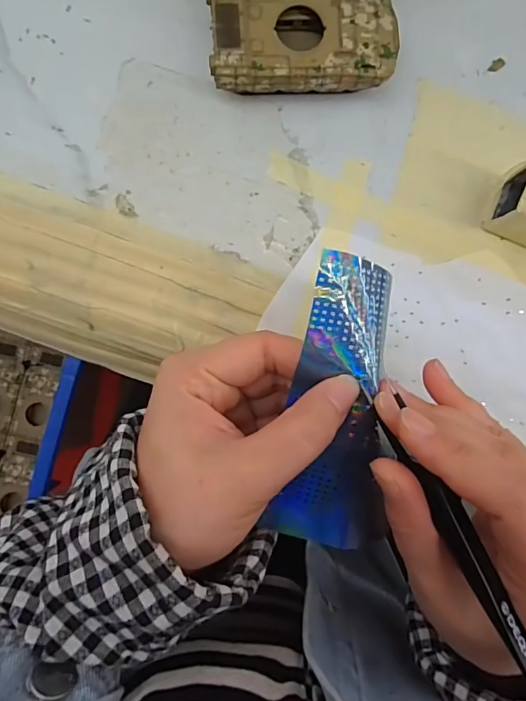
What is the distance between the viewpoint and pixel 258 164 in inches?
9.73

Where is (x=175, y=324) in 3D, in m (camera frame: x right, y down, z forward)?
(-0.045, -0.014, 0.234)

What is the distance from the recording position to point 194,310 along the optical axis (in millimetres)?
235

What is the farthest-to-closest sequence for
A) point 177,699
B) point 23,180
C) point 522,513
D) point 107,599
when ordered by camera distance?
point 23,180
point 177,699
point 107,599
point 522,513

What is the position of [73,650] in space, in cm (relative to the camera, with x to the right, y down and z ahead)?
(-6.9, 10.9, 17.1)

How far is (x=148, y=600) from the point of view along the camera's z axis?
0.163 metres

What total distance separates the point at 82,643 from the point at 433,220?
255mm

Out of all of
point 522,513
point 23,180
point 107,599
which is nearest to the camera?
point 522,513

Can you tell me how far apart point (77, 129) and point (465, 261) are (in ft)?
0.732

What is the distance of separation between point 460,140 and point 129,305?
207 millimetres

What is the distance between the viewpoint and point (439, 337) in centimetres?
25.1

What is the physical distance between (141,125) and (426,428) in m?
0.211

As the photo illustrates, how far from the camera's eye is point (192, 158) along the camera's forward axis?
246 mm

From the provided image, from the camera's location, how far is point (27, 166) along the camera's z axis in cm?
23.9

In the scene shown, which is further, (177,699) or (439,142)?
(439,142)

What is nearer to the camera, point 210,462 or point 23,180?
point 210,462

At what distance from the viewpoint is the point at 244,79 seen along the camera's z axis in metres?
0.228

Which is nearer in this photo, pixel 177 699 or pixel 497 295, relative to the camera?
pixel 177 699

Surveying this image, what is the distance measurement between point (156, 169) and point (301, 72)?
9.0 centimetres

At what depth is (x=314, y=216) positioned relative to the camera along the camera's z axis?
24.9cm

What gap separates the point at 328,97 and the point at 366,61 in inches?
1.11

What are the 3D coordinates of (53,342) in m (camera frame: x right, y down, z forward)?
(-0.113, -0.005, 0.246)

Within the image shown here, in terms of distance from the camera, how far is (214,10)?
0.224 metres
